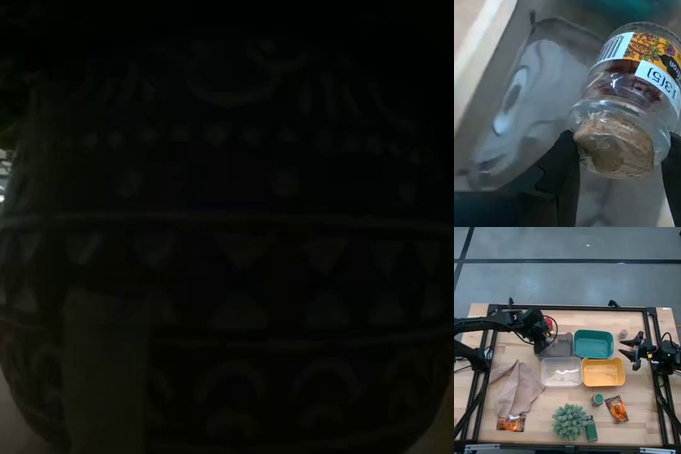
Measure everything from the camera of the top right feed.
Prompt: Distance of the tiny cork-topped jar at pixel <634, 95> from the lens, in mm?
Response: I'd say 88 millimetres.

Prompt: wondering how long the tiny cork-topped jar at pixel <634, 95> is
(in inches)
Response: 2.5 inches.

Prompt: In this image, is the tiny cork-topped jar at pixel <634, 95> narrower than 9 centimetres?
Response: Yes

